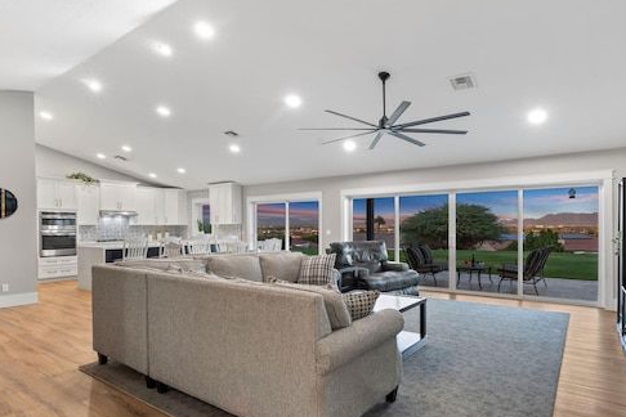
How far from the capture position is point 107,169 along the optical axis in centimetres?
1040

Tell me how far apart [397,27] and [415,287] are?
12.9 feet

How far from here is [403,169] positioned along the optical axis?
719cm

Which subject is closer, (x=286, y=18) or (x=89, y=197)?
(x=286, y=18)

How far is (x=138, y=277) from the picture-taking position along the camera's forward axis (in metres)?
2.88

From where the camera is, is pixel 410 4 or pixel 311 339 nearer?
pixel 311 339

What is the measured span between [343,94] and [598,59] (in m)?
2.69

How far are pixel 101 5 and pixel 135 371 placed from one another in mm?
3247

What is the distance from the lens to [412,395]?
2.53 metres

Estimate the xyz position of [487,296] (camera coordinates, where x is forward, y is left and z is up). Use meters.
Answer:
(6.09, -3.02, -1.53)

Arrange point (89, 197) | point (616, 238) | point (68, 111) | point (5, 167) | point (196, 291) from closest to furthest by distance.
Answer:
point (196, 291)
point (616, 238)
point (5, 167)
point (68, 111)
point (89, 197)

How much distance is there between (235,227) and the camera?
405 inches

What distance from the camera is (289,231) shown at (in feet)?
31.5

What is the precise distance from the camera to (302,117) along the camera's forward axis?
18.7 feet

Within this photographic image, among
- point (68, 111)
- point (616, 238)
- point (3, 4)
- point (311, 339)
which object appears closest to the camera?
point (311, 339)

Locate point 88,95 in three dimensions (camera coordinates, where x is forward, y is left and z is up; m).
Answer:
(6.34, 3.56, 1.79)

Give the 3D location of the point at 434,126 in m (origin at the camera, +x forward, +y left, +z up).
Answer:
(5.34, -1.80, 1.19)

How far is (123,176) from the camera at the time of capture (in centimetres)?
1072

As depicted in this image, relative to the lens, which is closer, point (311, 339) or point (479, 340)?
point (311, 339)

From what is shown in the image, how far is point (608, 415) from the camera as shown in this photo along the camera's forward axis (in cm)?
218

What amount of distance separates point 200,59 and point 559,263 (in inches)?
250

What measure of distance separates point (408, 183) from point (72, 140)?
736cm

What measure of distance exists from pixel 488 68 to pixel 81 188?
9148 mm
